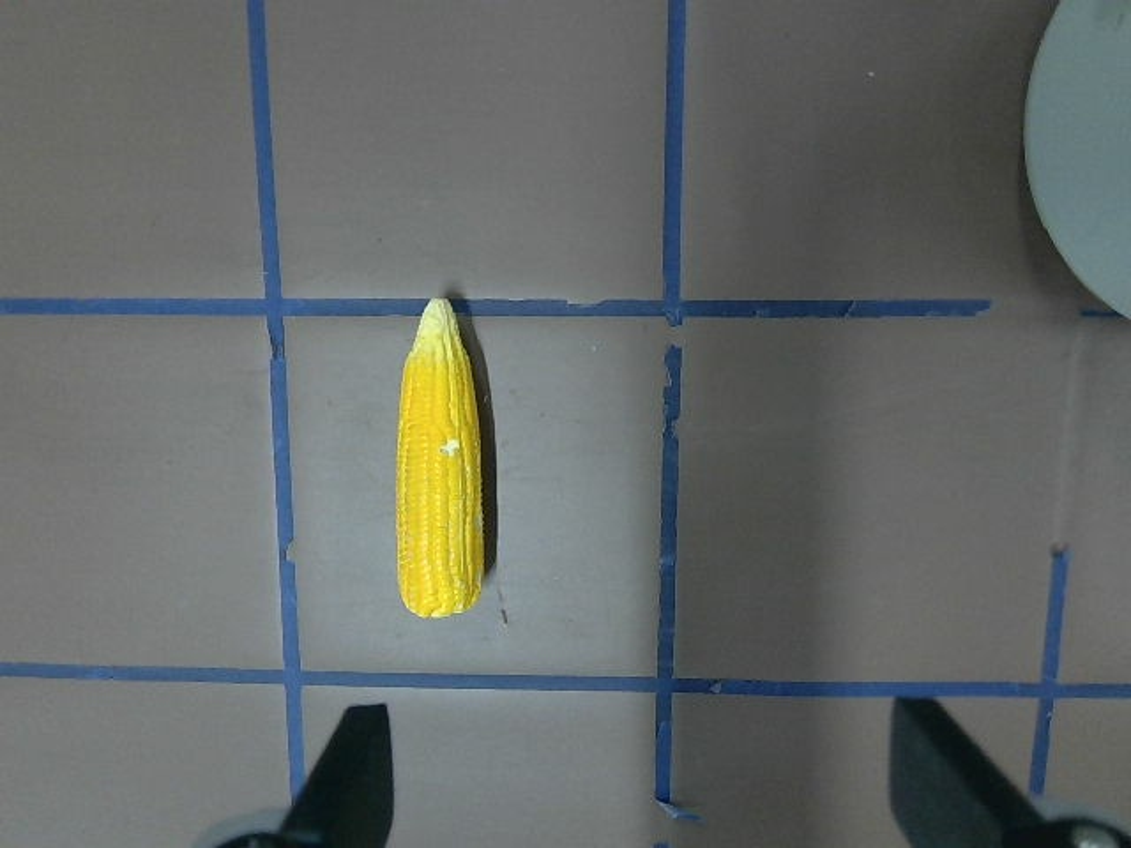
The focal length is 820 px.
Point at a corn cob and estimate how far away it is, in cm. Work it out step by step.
Location: (437, 431)
Opposite edges: (440, 299), (440, 615)
Size in pixels = 615 - 299 = 316 px
Physical size: about 18.6 cm
Depth = focal length * physical size / size in pixels = 820 * 18.6 / 316 = 48.3 cm
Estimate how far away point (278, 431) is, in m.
0.505
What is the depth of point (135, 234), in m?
0.486
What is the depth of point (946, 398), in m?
0.485
